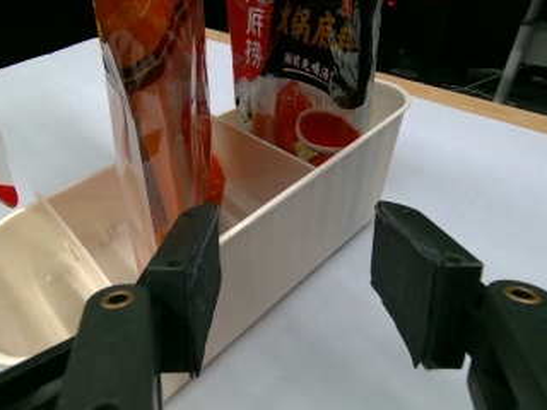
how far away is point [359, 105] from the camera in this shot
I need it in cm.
18.1 cm
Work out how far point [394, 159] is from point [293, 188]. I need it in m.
0.193 m
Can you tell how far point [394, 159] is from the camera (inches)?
12.8 in
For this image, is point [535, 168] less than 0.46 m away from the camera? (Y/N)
Y
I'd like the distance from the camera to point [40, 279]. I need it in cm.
22.9 cm
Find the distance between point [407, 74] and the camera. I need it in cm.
190.5 cm
